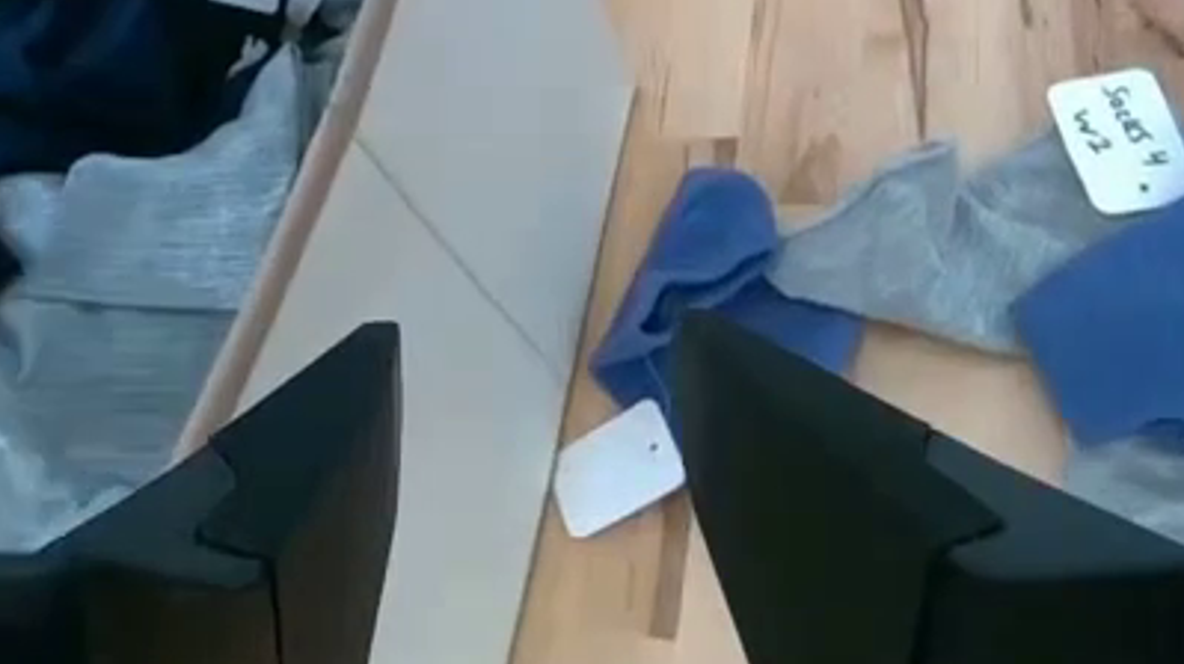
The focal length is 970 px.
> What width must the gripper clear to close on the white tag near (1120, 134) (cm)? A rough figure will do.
About 4 centimeters across.
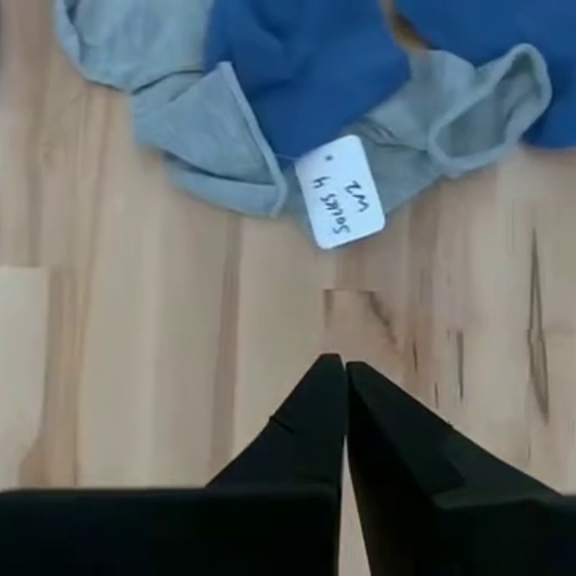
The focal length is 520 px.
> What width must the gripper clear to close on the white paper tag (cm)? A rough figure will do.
About 4 centimeters across.
